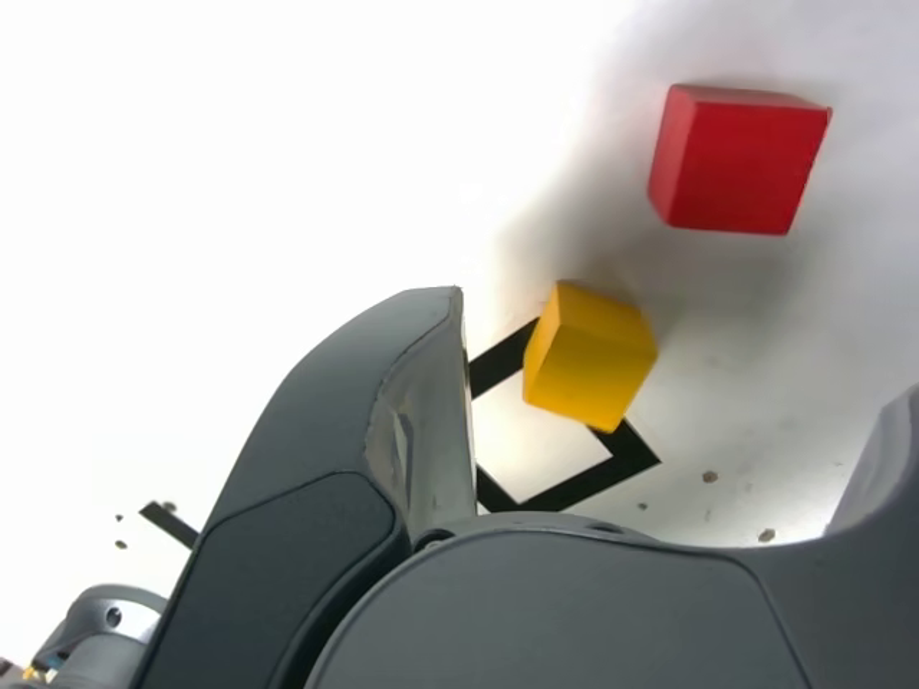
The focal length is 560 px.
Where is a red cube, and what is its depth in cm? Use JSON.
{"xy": [735, 154], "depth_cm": 17.3}
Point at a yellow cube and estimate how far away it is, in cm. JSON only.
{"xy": [592, 352], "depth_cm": 21.4}
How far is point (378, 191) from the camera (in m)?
0.233
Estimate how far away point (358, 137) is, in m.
0.222
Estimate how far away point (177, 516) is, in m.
0.356
